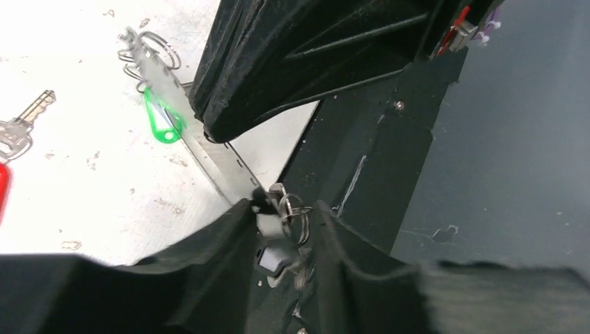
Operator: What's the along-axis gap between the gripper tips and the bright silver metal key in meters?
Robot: About 0.064 metres, forward only.
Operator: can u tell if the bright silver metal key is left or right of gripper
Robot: Left for the bright silver metal key.
